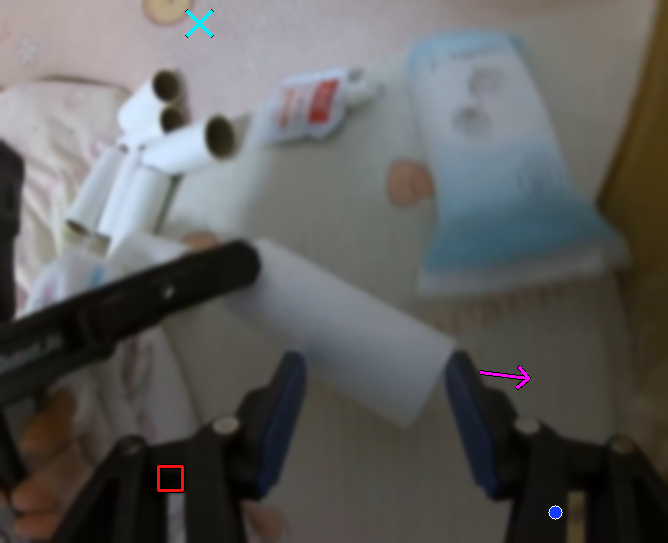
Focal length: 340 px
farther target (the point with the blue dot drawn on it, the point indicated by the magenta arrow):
the point indicated by the magenta arrow
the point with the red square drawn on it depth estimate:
6 cm
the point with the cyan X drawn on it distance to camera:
27 cm
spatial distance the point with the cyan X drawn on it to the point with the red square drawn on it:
38 cm
